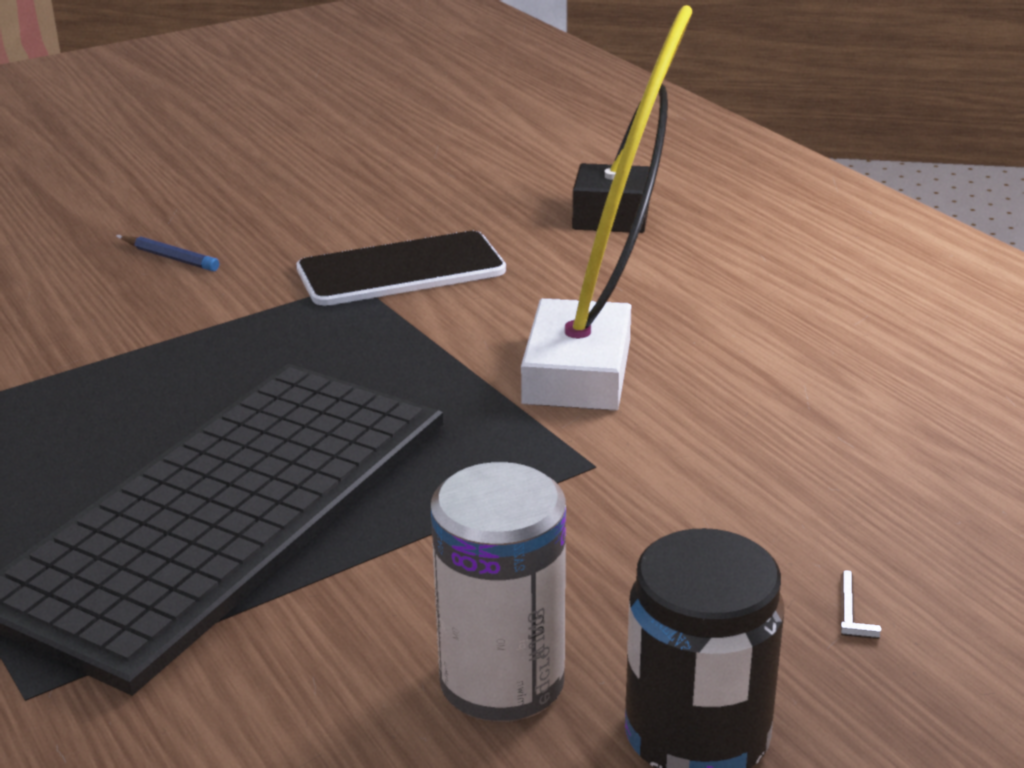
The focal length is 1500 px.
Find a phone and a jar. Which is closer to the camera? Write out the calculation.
Phone: at (399, 267), depth ≈ 119.4 cm
Jar: at (703, 650), depth ≈ 68.5 cm
Compare the depths: 68.5 < 119.4
Closer to the camera: jar
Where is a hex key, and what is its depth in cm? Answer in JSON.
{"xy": [849, 612], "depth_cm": 83.1}
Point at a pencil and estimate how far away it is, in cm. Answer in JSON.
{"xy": [173, 252], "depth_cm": 122.4}
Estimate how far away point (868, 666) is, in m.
0.803
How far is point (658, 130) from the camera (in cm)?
111.1
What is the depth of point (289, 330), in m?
1.125
